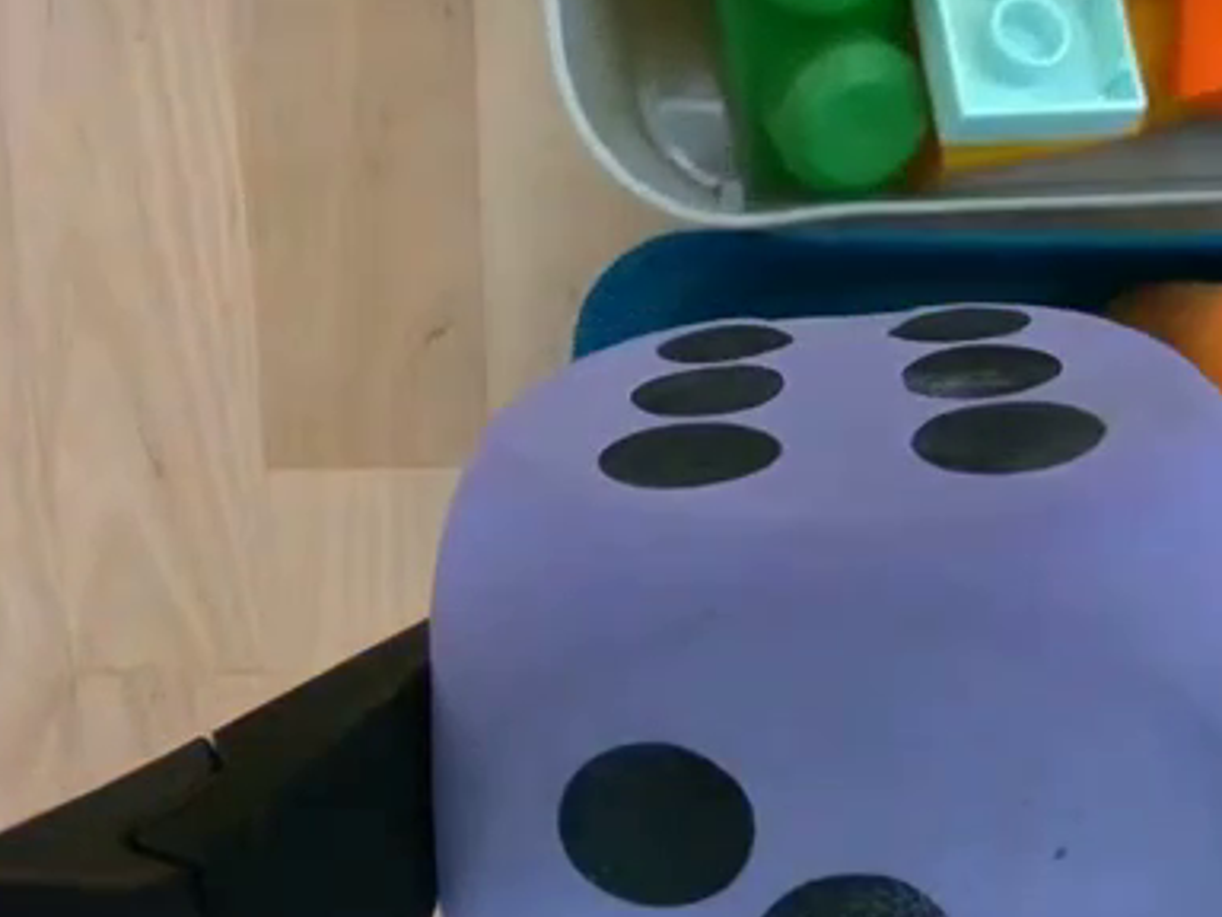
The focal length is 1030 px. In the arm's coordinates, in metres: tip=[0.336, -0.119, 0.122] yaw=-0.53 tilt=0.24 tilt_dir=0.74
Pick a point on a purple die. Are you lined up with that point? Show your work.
Purple die: at (879, 724)
Spot straight below the gripper: (846, 646)
Offset right in the picture ≈ -0.004 m
Offset up in the picture ≈ 0.006 m (measured in the arm's xy plane; from this camera angle, the point appears below the landing spot)
Picture right, in the arm's axes = (cos(yaw), sin(yaw)) = (cos(-0.53), sin(-0.53)) = (0.863, -0.506)
Picture up, in the arm's axes = (-sin(yaw), cos(yaw)) = (0.506, 0.863)
Move = offset right * picture right + offset up * picture up = -0.004 * (0.863, -0.506) + 0.006 * (0.506, 0.863) = (0.000, 0.007) m
New position = tip + move = (0.336, -0.119) + (0.000, 0.007) = (0.336, -0.112) m
Length of the move = sqrt(0.000^2 + 0.007^2) = 0.007 m
Lined up (within 0.02 m)? 0.007 < 0.02, so yes
